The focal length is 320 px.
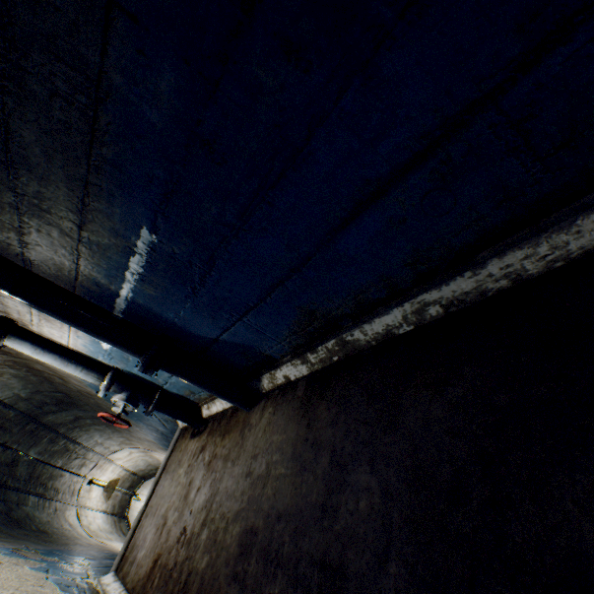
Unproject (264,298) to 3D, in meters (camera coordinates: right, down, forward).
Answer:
(-0.18, 0.01, 1.76)

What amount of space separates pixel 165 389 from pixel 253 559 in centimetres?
223

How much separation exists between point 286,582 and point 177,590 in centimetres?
124

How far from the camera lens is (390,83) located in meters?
0.89

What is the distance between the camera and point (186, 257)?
1661mm

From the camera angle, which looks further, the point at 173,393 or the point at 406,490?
the point at 173,393

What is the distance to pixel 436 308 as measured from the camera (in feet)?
4.57

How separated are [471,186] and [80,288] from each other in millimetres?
2392

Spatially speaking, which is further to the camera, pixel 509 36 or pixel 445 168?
pixel 445 168

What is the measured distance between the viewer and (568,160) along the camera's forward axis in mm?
920

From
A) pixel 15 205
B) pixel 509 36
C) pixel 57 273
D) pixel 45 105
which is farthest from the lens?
pixel 57 273

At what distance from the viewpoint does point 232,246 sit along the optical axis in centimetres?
152

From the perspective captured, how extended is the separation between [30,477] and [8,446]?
1.05 metres

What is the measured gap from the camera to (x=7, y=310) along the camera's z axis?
9.22 ft

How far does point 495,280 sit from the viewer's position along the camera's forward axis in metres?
1.21

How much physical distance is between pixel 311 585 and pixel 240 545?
2.26ft

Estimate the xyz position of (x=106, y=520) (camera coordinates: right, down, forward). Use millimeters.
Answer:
(-4054, 4774, 6597)

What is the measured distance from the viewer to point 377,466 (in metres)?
1.27

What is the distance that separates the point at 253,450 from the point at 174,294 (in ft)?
4.03

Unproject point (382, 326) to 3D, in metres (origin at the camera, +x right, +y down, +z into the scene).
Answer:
(0.44, 0.15, 1.61)

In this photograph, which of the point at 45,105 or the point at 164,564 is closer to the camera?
the point at 45,105

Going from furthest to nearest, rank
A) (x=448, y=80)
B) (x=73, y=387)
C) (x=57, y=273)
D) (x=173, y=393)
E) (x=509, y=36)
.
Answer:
1. (x=73, y=387)
2. (x=173, y=393)
3. (x=57, y=273)
4. (x=448, y=80)
5. (x=509, y=36)

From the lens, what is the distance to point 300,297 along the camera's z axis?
1.68 m
